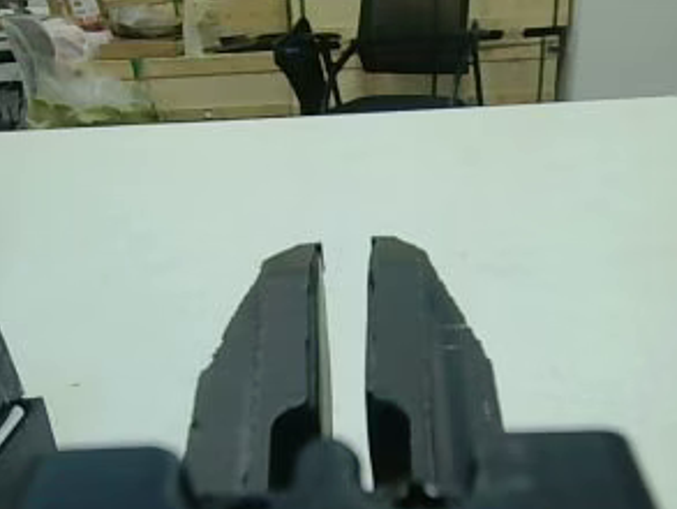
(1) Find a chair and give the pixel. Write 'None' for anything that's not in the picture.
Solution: 403,40
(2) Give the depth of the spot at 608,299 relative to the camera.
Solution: approx. 1.0 feet
